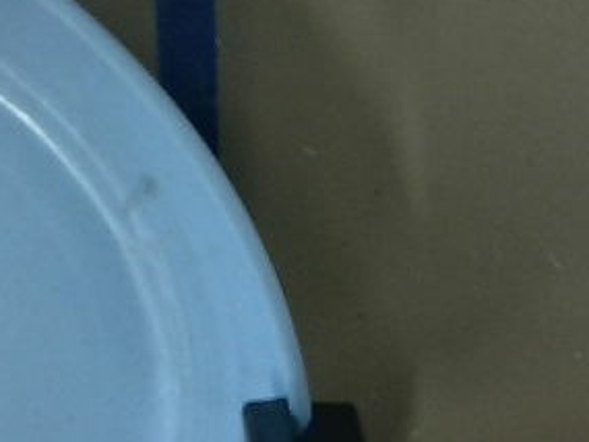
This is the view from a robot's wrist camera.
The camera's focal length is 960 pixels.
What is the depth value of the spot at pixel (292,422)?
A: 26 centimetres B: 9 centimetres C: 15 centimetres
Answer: C
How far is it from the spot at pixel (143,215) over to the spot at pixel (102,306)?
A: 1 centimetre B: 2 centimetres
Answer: B
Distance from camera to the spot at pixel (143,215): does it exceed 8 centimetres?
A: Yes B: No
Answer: A
